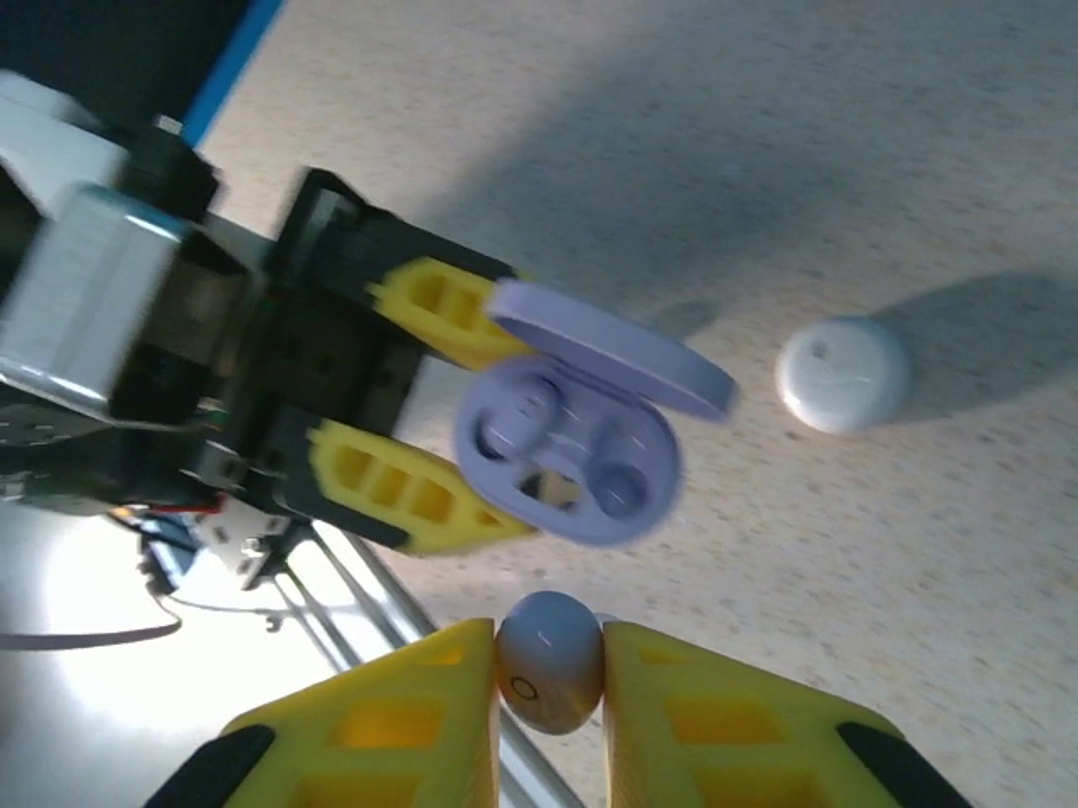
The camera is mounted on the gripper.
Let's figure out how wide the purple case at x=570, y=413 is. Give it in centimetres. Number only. 5.5
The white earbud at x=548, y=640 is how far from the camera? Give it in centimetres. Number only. 8.6
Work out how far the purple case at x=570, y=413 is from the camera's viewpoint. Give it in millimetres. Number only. 164
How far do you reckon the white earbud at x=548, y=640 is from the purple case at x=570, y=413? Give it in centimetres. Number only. 8.3
